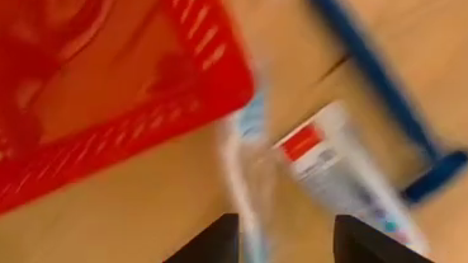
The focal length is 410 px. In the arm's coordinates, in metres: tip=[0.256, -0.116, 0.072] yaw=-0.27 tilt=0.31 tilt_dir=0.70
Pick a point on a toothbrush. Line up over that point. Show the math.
Toothbrush: at (246, 183)
Going straight down, the gripper lands at: (237, 184)
Error right in the picture ≈ 0.004 m
Error up in the picture ≈ 0.000 m
Picture right, in the arm's axes = (cos(yaw), sin(yaw)) = (cos(-0.27), sin(-0.27)) = (0.964, -0.267)
Picture up, in the arm's axes = (-sin(yaw), cos(yaw)) = (0.267, 0.964)
Move = error right × picture right + error up × picture up = 0.004 × (0.964, -0.267) + 0.000 × (0.267, 0.964) = (0.004, -0.001) m
Goal = tip + move = (0.256, -0.116) + (0.004, -0.001) = (0.260, -0.117) m
Distance to move = √(0.004² + (-0.001)²) = 0.004 m
Lined up before moving (within 0.02 m)? 0.004 < 0.02, so yes
